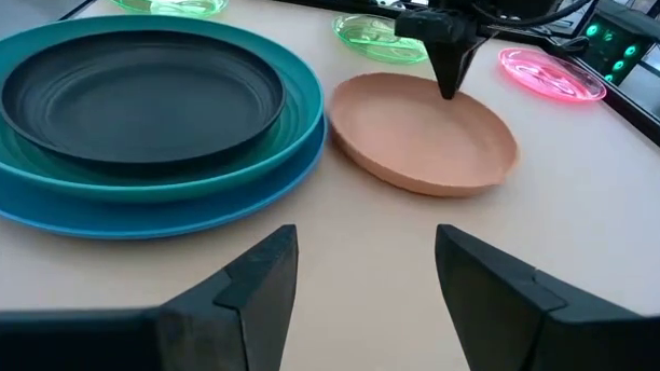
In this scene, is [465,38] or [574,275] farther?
[465,38]

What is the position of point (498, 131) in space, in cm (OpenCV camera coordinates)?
(17.7, -5.7, 36.7)

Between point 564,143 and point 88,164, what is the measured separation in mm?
463

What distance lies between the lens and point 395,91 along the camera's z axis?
1.324ft

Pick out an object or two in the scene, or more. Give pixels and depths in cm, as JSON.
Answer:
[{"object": "blue plate", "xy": [149, 209], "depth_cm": 20.5}]

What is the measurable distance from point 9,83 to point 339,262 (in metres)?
0.256

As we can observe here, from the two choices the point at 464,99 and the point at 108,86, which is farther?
the point at 464,99

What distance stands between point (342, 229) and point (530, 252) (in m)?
0.147

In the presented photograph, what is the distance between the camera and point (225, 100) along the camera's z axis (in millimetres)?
306

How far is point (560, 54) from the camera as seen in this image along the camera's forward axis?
628mm

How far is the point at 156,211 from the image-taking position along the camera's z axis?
20.5cm

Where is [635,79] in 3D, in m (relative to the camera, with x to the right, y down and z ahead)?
(3.044, -1.057, 3.448)

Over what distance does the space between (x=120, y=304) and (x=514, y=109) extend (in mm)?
460

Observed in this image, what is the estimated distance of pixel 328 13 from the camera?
0.576m

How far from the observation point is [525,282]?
0.230 feet

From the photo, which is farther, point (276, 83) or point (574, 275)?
point (276, 83)

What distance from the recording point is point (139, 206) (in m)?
0.205

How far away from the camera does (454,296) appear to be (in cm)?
9.2
